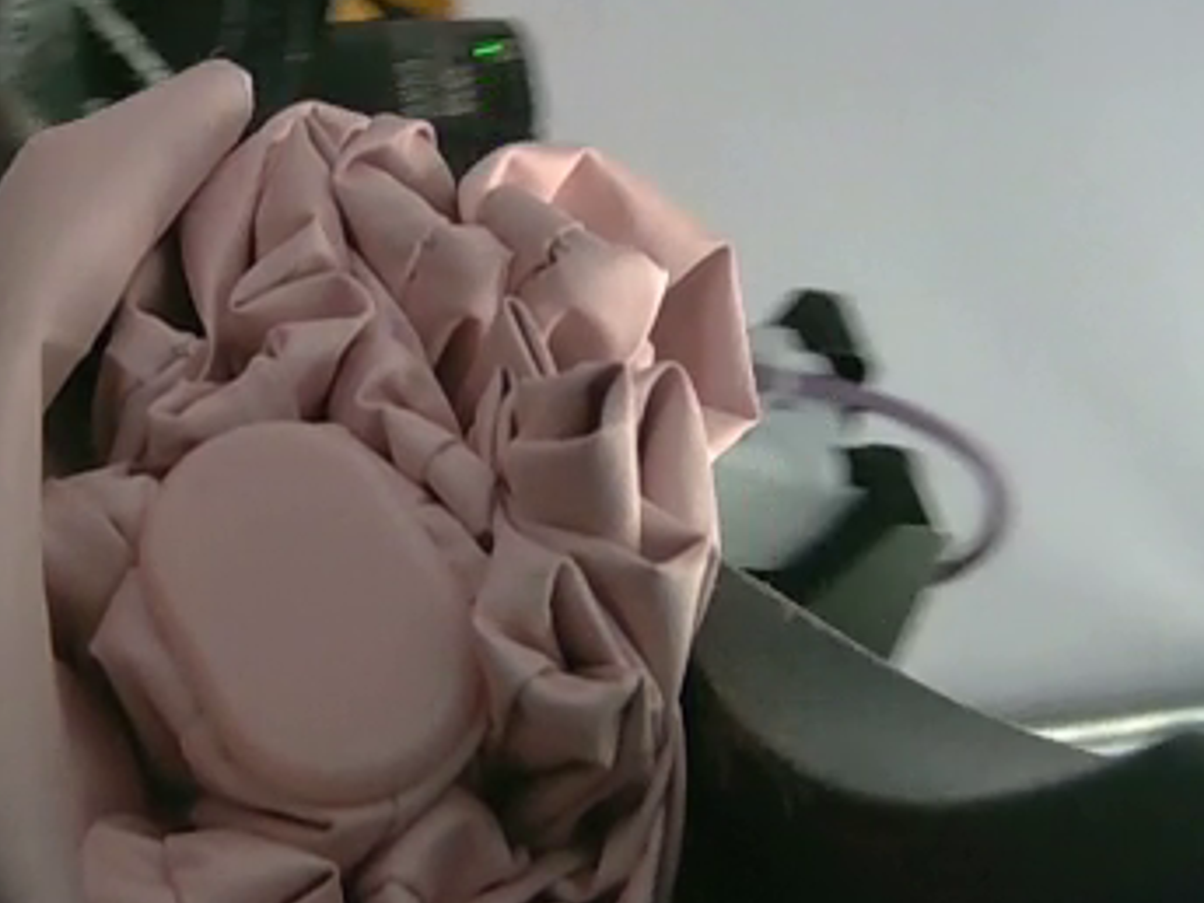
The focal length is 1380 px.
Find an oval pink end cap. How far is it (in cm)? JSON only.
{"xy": [313, 610], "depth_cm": 8.5}
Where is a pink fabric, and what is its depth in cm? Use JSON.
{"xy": [281, 708], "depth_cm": 8.1}
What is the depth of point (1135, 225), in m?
0.865
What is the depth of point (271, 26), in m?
0.219
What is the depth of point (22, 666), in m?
0.077
